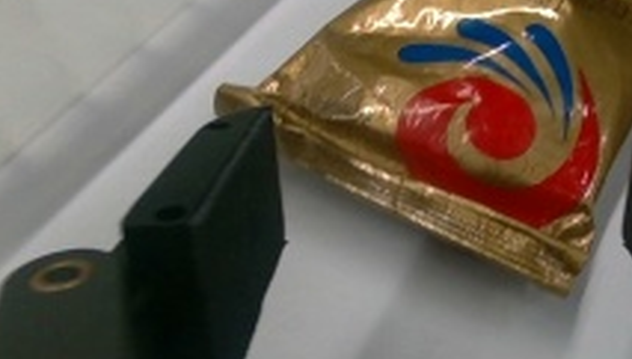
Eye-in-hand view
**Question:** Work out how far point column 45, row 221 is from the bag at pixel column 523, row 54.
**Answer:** ~13.0 cm

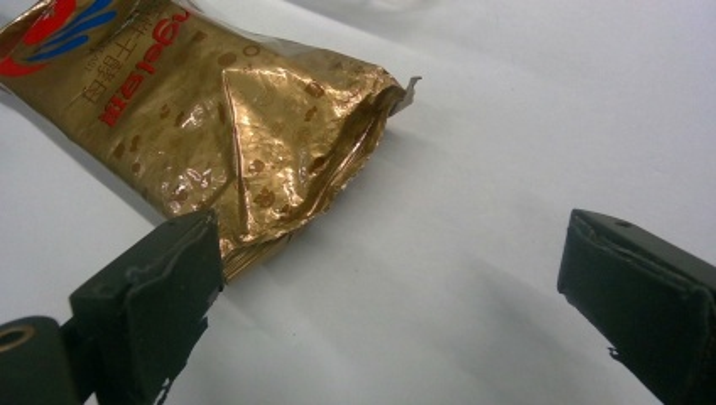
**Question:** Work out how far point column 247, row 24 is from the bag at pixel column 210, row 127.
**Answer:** ~9.7 cm

